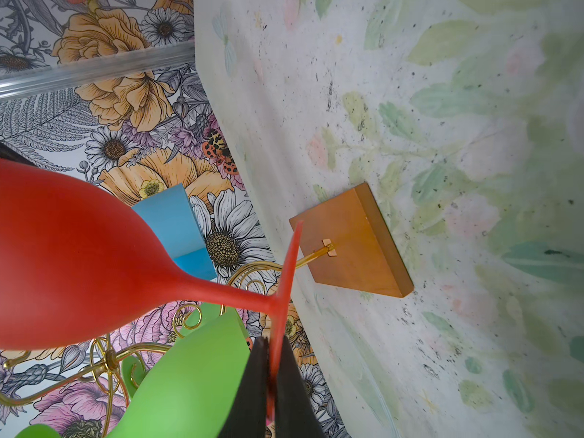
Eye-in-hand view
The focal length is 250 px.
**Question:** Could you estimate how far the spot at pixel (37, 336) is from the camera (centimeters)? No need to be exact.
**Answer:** 9

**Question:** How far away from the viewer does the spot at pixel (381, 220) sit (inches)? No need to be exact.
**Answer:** 11

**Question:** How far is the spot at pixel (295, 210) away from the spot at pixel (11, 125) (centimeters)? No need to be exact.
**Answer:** 75

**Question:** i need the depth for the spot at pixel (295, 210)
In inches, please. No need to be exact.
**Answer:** 19

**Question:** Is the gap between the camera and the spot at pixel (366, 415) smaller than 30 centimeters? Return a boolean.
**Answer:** False

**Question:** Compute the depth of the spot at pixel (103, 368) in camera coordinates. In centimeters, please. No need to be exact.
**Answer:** 25

